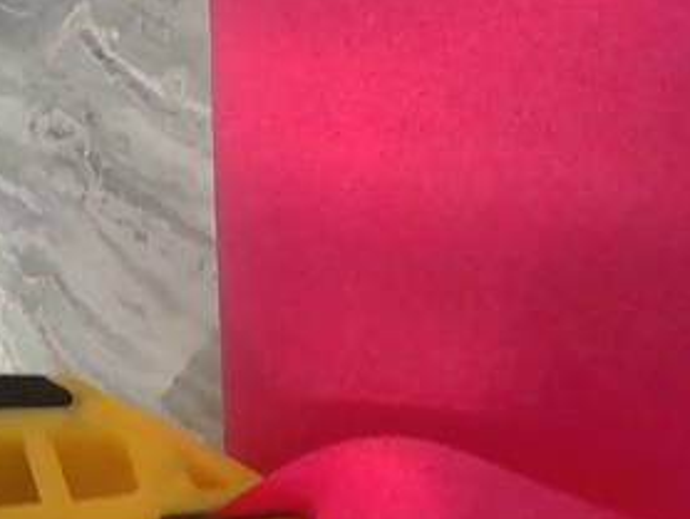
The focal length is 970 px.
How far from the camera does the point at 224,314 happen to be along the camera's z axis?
0.145 meters

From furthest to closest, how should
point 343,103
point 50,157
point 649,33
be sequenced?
point 50,157
point 343,103
point 649,33

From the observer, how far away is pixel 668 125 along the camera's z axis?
10.0 cm

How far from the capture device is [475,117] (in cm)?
11.4

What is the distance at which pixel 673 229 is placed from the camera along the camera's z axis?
101mm

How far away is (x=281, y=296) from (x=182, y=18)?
1.76 inches

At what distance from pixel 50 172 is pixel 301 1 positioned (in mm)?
66

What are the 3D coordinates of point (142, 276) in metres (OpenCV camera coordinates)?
(-0.033, 0.003, 0.157)

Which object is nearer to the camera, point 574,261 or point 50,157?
point 574,261

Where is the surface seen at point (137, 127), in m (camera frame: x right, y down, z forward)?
(-0.033, -0.021, 0.153)

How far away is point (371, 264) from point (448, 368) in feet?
0.055

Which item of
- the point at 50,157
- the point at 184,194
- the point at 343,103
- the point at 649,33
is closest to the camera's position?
the point at 649,33

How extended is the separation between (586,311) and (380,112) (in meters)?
0.035

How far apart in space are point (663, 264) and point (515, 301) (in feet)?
0.058

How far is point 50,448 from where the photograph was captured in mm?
121

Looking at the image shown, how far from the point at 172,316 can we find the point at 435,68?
0.202ft

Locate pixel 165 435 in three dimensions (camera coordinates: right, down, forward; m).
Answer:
(-0.025, 0.024, 0.132)

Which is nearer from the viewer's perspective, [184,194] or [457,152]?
[457,152]

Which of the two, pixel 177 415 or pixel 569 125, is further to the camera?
pixel 177 415

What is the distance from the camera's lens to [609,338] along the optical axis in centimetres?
10.6

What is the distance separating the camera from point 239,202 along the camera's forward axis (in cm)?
13.9

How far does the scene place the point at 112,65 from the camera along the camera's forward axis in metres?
0.156

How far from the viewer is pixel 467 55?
114mm
